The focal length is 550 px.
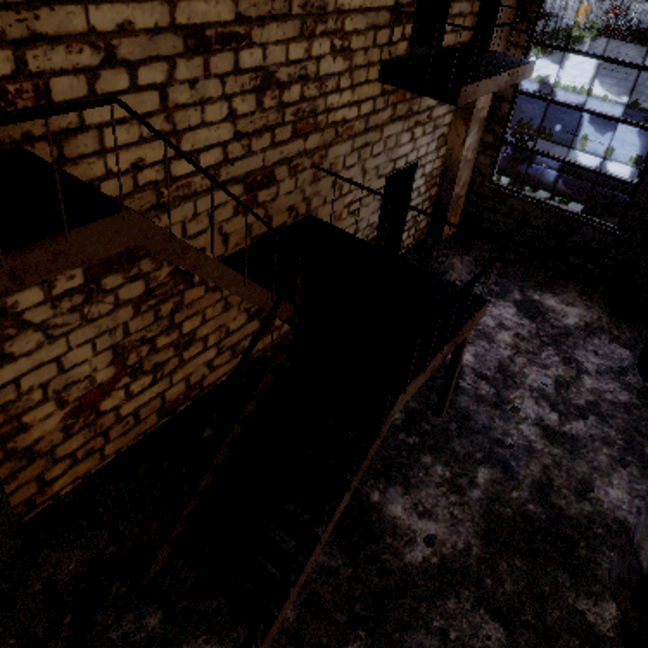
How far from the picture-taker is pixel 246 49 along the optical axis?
18.9 feet

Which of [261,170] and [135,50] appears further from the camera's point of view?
[261,170]

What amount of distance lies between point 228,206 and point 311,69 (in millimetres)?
2054

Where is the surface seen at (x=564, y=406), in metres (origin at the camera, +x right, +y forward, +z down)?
(3.84, 8.87, 1.28)

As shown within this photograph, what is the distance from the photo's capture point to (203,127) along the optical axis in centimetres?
585

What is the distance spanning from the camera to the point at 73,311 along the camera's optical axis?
573cm

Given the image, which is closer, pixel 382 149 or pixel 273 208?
pixel 273 208

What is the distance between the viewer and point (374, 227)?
10309mm

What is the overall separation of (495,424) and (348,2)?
630 centimetres

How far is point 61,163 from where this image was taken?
4.81 meters

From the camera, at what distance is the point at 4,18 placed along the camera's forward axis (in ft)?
12.8

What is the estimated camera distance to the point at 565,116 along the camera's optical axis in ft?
75.0

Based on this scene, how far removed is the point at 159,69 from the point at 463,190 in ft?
28.1

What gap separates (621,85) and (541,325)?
1012 inches

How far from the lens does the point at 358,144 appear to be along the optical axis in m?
8.49

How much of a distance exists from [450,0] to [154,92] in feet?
19.9

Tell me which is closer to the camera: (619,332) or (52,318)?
(52,318)

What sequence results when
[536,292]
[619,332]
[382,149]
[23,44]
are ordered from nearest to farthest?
[23,44], [382,149], [619,332], [536,292]

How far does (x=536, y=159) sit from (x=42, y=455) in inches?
554

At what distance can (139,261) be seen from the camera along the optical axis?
6.09m

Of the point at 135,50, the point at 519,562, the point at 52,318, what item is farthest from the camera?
the point at 519,562

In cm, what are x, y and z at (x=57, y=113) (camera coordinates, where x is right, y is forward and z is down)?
(-150, 307, -120)

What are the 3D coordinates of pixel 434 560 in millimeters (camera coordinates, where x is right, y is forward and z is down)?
(1301, 6741, 2710)
